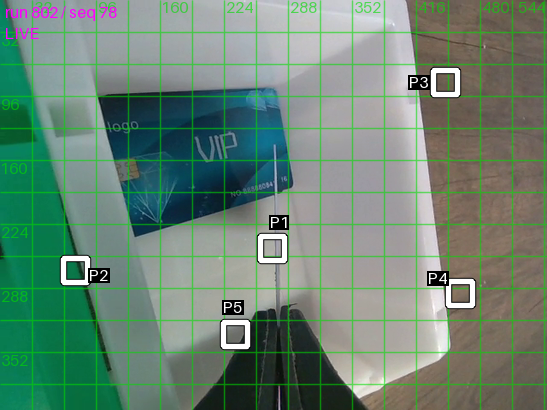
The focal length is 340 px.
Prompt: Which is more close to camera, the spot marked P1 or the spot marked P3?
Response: the spot marked P1

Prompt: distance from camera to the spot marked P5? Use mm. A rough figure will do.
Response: about 171 millimetres

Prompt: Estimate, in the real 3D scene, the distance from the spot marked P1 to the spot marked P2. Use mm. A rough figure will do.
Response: about 125 millimetres

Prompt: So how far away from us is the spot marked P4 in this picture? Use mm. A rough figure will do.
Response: about 294 millimetres

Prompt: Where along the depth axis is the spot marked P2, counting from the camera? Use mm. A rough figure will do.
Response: about 64 millimetres

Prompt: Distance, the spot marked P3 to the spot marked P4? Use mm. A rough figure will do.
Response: about 183 millimetres

